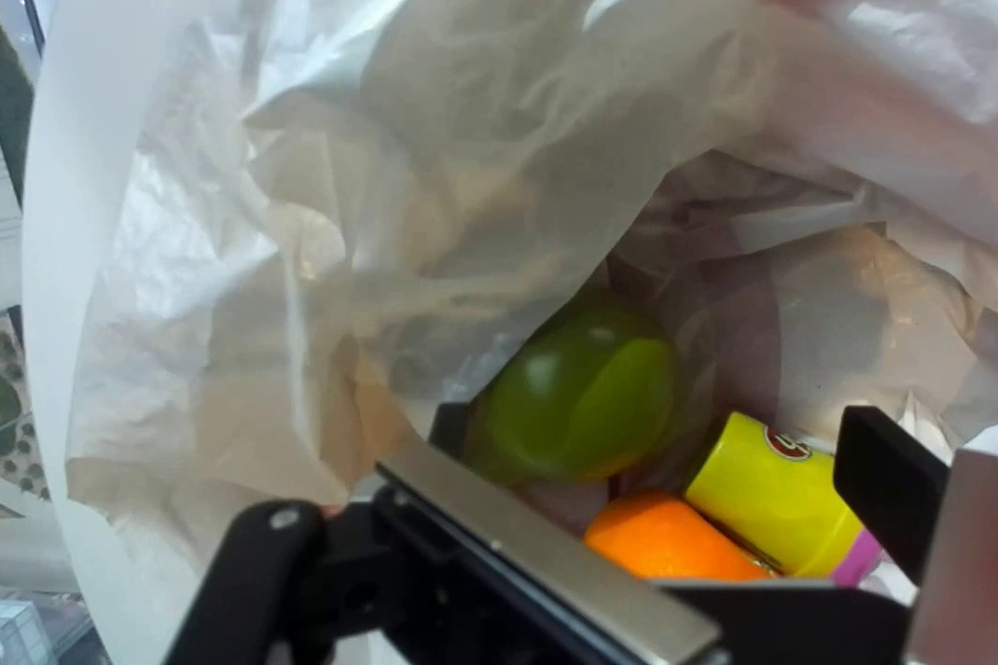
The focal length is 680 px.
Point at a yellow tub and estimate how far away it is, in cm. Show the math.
Pixel: (757, 492)
Endpoints: (761, 560), (825, 453)
Apparent span = sqrt((825 - 761)**2 + (560 - 453)**2) = 125 px
Real span ~ 4.2 cm
Distance from the camera = focal length * real span / apparent span = 680 * 4.2 / 125 = 22.8 cm
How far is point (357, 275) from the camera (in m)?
0.176
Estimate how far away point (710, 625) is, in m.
0.073
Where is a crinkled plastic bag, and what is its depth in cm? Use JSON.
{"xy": [506, 181], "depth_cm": 16.3}
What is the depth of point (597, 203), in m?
0.174
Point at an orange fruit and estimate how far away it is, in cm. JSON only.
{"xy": [663, 539], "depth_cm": 22.5}
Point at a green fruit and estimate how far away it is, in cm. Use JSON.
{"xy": [580, 405], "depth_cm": 20.1}
